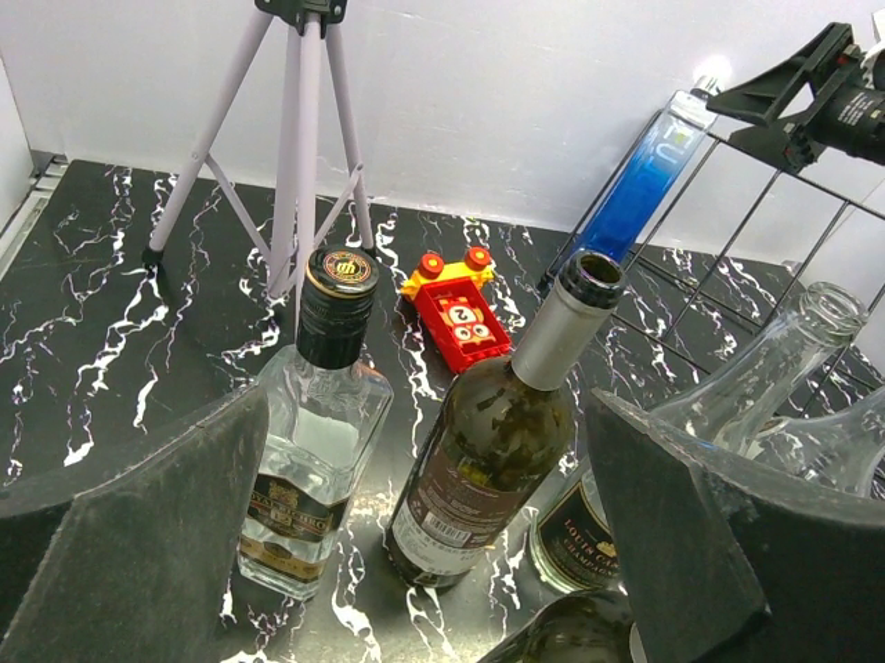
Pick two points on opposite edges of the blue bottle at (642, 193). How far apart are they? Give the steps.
True span ≈ 6.3 cm
Opposite edges: (617, 176), (659, 205)
Apparent span = √((659 − 617)² + (205 − 176)²) = 51 px
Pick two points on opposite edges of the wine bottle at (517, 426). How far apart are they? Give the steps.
True span ≈ 6.9 cm
Opposite edges: (457, 378), (557, 458)
Apparent span = √((557 − 457)² + (458 − 378)²) = 128 px
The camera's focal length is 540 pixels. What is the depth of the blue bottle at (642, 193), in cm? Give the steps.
Depth = focal length × true span ÷ apparent span = 540 × 6.3 ÷ 51 = 66.7 cm
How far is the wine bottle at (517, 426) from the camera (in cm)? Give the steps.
Depth = focal length × true span ÷ apparent span = 540 × 6.9 ÷ 128 = 29.1 cm
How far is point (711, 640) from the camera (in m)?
0.093
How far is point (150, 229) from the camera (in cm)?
59.4
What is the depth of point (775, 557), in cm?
7.7
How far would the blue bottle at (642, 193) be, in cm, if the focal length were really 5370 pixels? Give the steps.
Depth = focal length × true span ÷ apparent span = 5370 × 6.3 ÷ 51 = 663.4 cm
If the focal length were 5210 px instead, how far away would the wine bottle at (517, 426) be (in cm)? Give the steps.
Depth = focal length × true span ÷ apparent span = 5210 × 6.9 ÷ 128 = 280.9 cm
